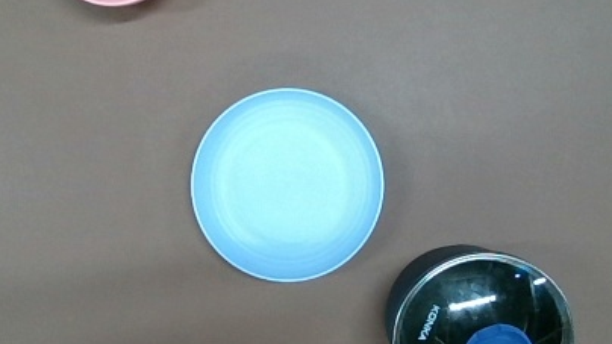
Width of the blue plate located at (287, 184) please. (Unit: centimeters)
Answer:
About 20.2 centimeters, judging by the image.
